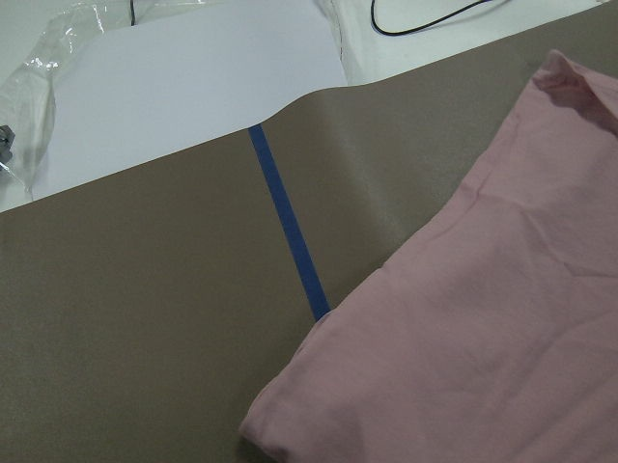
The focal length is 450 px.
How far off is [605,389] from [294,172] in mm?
214

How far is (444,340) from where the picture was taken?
0.783 ft

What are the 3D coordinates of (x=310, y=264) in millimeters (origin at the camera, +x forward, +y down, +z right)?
(272, 19, 1)

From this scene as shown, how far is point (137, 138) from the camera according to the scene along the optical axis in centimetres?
47.8

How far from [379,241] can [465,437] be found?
0.375 feet

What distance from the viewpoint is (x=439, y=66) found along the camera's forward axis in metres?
0.336

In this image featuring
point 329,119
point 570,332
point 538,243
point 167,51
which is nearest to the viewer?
point 570,332

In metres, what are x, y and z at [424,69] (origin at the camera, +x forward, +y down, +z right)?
(0.336, -0.123, 0.086)

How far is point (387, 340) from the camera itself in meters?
0.243

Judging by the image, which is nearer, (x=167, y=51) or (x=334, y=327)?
(x=334, y=327)

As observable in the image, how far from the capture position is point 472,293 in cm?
24.9

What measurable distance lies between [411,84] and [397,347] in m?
0.196

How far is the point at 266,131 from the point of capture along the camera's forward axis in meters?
0.327

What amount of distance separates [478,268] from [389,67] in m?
0.312

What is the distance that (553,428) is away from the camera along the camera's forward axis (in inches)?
8.35

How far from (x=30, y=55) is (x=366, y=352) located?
0.595 metres

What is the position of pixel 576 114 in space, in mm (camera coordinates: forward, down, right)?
(298, -80, 178)

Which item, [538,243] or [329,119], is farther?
[329,119]

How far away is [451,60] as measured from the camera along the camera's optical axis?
33.7cm

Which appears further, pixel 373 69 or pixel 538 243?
pixel 373 69

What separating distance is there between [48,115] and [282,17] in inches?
11.59

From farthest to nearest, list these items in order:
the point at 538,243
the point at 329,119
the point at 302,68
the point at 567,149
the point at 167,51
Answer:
the point at 167,51, the point at 302,68, the point at 329,119, the point at 567,149, the point at 538,243

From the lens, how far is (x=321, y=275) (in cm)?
26.7
